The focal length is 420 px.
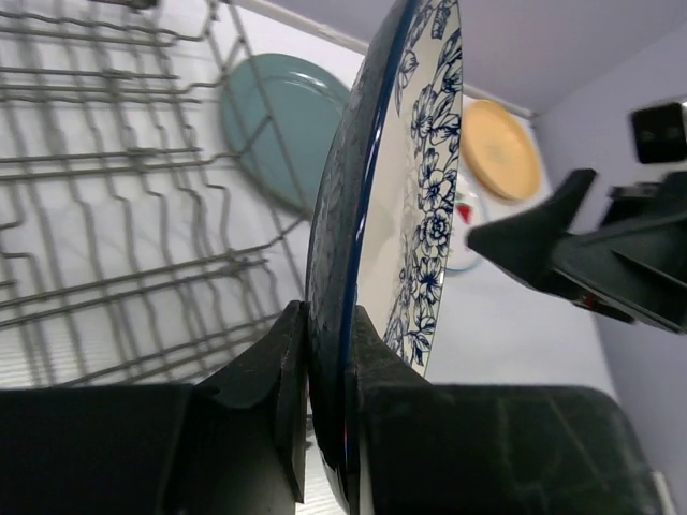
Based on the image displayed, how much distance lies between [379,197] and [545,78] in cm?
78.9

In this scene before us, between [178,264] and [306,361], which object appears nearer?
[306,361]

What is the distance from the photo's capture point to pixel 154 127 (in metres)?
0.417

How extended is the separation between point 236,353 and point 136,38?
1.138 ft

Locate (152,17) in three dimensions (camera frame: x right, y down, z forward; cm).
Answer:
(-21.3, -27.1, 45.7)

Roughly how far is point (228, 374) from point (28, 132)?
0.388 metres

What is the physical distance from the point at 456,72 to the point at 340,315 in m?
0.173

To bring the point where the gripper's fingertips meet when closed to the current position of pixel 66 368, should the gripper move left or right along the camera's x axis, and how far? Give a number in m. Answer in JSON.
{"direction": "left", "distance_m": 0.206}

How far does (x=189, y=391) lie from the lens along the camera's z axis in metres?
0.041

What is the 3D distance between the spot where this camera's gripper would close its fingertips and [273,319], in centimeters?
28.1

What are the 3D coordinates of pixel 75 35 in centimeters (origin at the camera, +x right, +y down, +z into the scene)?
(-26.0, -21.9, 39.9)

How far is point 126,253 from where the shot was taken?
14.38 inches

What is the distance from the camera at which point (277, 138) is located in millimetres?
490

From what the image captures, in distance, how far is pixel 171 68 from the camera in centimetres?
45.0

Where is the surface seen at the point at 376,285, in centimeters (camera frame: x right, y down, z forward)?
(1.5, 1.1, 21.1)

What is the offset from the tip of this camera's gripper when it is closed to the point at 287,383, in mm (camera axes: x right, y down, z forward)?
(-6, 8, -66)

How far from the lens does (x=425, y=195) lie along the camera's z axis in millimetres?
256

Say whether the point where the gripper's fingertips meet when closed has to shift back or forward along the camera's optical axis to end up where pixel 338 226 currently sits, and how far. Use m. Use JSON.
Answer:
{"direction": "back", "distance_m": 0.042}

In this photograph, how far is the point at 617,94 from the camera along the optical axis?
80.4 centimetres

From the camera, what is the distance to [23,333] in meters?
0.306

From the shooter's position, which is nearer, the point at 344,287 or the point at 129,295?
the point at 344,287

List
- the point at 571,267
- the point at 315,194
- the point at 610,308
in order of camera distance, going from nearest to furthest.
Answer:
the point at 571,267 → the point at 610,308 → the point at 315,194

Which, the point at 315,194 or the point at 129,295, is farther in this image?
the point at 315,194

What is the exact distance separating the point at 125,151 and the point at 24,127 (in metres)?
0.077

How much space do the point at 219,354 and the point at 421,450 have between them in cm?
37.6

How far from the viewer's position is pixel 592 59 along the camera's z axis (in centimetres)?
78.2

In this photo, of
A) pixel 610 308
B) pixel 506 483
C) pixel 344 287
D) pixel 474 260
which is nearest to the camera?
pixel 506 483
